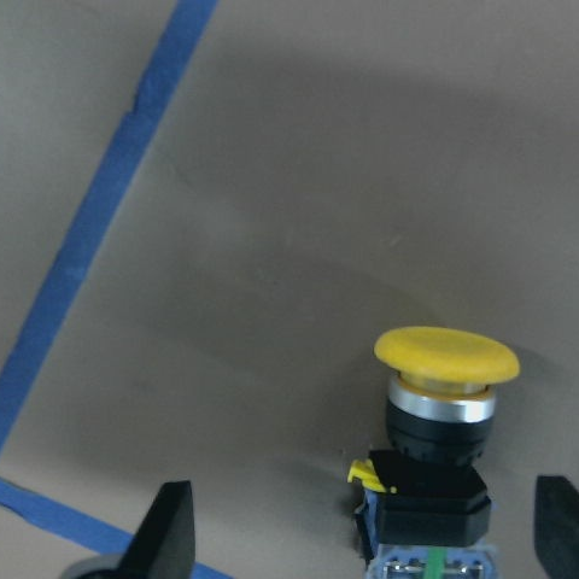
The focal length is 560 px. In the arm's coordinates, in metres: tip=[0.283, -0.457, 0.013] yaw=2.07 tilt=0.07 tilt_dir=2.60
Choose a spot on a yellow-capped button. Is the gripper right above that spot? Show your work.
Yellow-capped button: pixel (428, 355)
Where the gripper would land: (359, 492)
Gap right in the picture ≈ 0.016 m
Gap up in the picture ≈ 0.042 m
Picture right, in the arm's axes = (cos(yaw), sin(yaw)) = (cos(2.07), sin(2.07)) = (-0.479, 0.878)
Picture up, in the arm's axes = (-sin(yaw), cos(yaw)) = (-0.878, -0.479)
Move = gap right * picture right + gap up * picture up = 0.016 * (-0.479, 0.878) + 0.042 * (-0.878, -0.479) = (-0.045, -0.006) m
Target = tip + move = (0.283, -0.457) + (-0.045, -0.006) = (0.238, -0.463) m
Length of the move = sqrt((-0.045)^2 + (-0.006)^2) = 0.045 m
Lined up (within 0.02 m)? 0.045 >= 0.02, so no
